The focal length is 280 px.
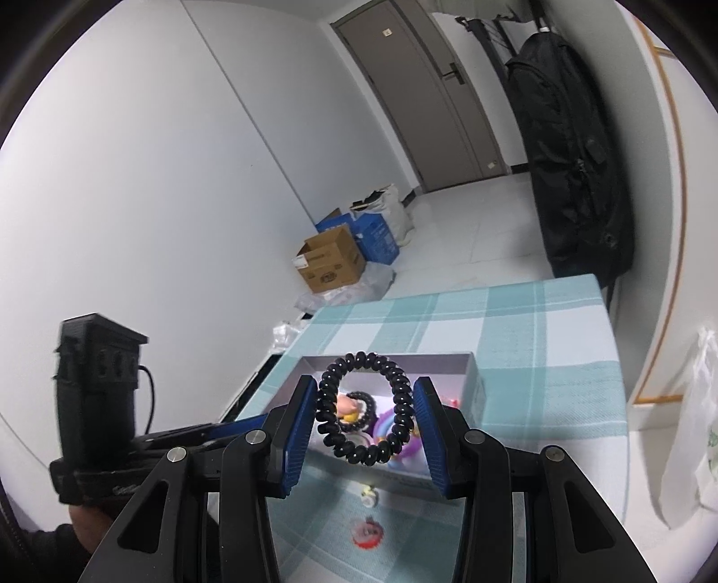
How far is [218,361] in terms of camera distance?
3.307 feet

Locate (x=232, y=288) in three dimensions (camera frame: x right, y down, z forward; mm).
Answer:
(-571, -95, 1075)

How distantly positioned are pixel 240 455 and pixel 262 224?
1.297m

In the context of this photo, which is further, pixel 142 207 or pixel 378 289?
pixel 378 289

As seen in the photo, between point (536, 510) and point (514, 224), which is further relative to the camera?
point (514, 224)

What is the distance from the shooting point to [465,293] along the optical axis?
0.348m

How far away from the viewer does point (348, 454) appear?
0.338 ft

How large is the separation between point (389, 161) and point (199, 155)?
5.558ft

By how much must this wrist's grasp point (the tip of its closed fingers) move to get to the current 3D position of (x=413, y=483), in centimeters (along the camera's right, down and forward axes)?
(2.7, 6.6, 1.0)

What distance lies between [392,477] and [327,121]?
2.003 m

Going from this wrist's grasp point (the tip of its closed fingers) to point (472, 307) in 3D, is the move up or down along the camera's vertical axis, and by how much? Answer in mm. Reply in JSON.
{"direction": "up", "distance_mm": 41}

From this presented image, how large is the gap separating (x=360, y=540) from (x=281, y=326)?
1114mm

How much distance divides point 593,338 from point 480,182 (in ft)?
7.669

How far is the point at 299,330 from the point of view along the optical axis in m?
1.168

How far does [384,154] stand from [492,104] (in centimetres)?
104.2

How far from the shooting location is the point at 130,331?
152 mm

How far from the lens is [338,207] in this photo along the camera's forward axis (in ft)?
5.324

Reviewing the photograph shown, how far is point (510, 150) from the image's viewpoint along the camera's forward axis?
70.92 inches

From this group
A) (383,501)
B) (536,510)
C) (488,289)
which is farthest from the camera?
(488,289)

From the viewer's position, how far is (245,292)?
1.124m

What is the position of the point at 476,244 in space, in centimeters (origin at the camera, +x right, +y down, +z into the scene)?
(55.4, -33.8, 130.0)

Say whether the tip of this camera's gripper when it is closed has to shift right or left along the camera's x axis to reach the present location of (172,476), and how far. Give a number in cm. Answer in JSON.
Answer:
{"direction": "left", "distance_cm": 5.5}

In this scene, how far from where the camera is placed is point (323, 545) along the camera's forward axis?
161mm

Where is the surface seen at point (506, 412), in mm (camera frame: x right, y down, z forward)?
(114, 83, 195)

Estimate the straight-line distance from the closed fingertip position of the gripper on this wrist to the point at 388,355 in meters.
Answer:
0.101

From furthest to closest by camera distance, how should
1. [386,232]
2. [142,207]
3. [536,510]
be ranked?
[386,232] > [142,207] > [536,510]

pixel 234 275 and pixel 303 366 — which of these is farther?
pixel 234 275
